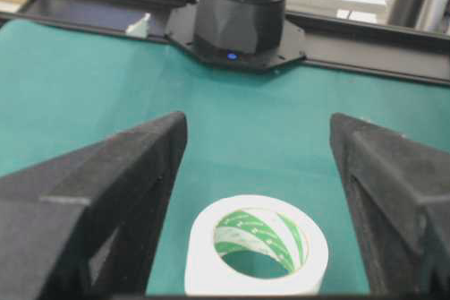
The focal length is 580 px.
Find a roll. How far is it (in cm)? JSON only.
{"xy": [263, 225], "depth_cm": 48.9}
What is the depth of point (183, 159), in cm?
59.6
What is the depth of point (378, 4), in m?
1.163
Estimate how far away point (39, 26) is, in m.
0.785
